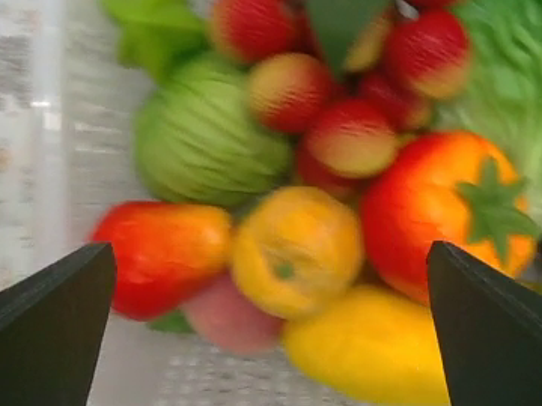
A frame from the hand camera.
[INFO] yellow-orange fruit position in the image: 297,250
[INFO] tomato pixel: 447,208
